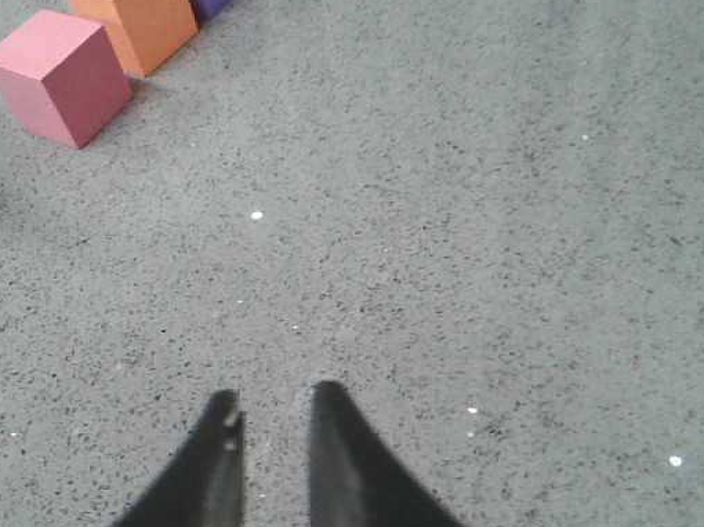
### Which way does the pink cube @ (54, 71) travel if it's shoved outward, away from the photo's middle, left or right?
left

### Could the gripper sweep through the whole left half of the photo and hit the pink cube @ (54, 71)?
yes

